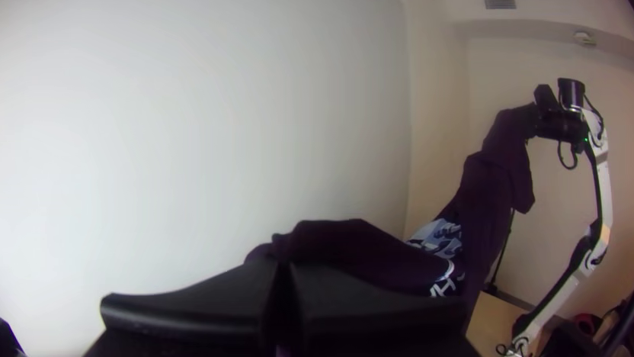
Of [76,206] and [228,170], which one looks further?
[228,170]

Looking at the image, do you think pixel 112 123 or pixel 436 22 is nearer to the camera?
pixel 112 123

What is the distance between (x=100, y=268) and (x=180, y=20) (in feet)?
2.315

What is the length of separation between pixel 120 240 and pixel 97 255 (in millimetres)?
82

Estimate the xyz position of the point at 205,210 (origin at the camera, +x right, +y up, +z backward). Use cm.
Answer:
(-30.8, -8.9, -67.8)

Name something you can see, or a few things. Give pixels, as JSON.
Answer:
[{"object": "shirt", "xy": [360, 246]}]

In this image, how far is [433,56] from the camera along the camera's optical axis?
129.7 cm

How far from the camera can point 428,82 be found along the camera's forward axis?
50.55 inches

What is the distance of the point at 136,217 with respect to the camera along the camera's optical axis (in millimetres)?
558

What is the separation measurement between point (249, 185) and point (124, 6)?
25.04 inches

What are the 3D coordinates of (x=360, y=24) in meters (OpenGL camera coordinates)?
(0.193, 0.616, -0.917)

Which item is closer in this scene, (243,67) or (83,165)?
(83,165)

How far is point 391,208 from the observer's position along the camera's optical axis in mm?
1241

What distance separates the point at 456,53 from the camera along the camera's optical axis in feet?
4.940

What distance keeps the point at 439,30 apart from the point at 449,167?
2.911 ft

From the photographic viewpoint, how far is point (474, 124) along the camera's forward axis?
68.68 inches

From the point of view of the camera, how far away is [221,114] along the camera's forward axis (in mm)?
662

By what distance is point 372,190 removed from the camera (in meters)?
1.115
